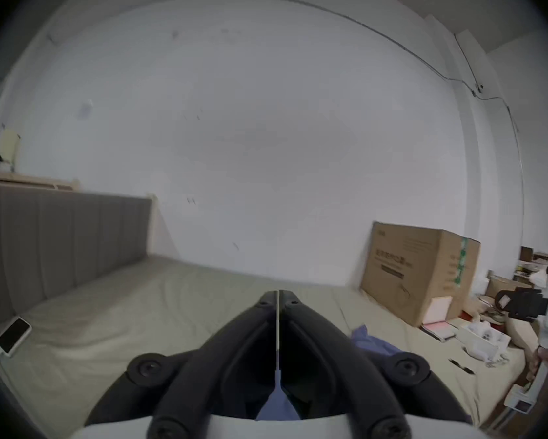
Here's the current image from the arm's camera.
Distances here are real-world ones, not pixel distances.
Euclidean pixel <411, 105>–pixel <278, 256>: 180.4 cm
pixel <366, 226> distance from lens: 123.5 cm
pixel <225, 229> distance to camera: 113.6 cm
pixel <278, 256> distance from viewpoint: 117.8 cm
viewer distance to pixel <292, 215>: 117.4 cm
pixel <329, 72> range from camera: 113.9 cm
pixel <411, 105> distance to camera: 120.5 cm
pixel <281, 180> z-depth: 115.4 cm
